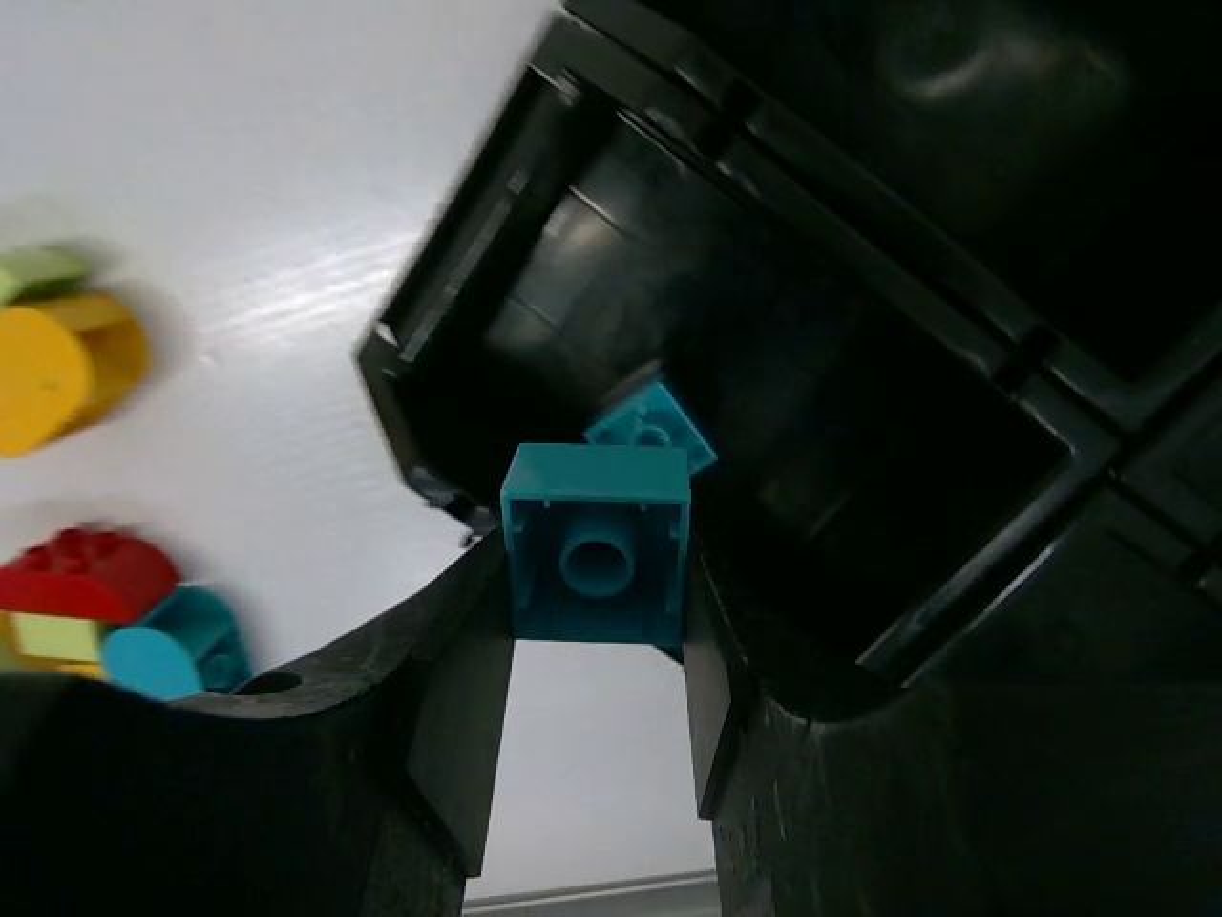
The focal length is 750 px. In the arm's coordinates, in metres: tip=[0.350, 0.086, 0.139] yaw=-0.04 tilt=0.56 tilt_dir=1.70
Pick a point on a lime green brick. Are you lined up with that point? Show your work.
Lime green brick: pixel (31, 272)
Where the gripper would land: (598, 549)
Offset right in the picture: about -0.211 m
Offset up in the picture: about 0.043 m
Picture right, in the arm's axes = (cos(yaw), sin(yaw)) = (cos(-0.04), sin(-0.04)) = (0.999, -0.040)
Picture up, in the arm's axes = (-sin(yaw), cos(yaw)) = (0.040, 0.999)
Move = offset right * picture right + offset up * picture up = -0.211 * (0.999, -0.040) + 0.043 * (0.040, 0.999) = (-0.209, 0.051) m
Goal = tip + move = (0.350, 0.086) + (-0.209, 0.051) = (0.141, 0.137) m
Length of the move = sqrt((-0.209)^2 + 0.051^2) = 0.215 m
Lined up (within 0.02 m)? 0.215 >= 0.02, so no
